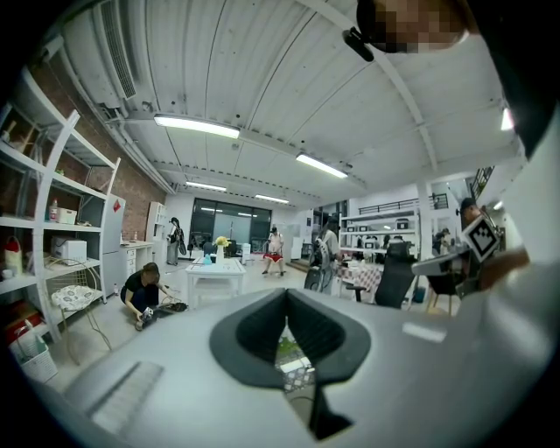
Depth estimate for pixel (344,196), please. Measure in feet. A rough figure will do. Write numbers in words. fifteen feet
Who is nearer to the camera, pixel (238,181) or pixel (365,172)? pixel (365,172)
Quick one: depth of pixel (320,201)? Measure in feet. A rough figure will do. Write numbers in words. seventeen feet
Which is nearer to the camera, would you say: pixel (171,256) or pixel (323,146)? pixel (323,146)
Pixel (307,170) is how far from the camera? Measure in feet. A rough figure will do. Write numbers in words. ten feet
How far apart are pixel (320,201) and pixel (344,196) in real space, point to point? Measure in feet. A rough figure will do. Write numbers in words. three feet
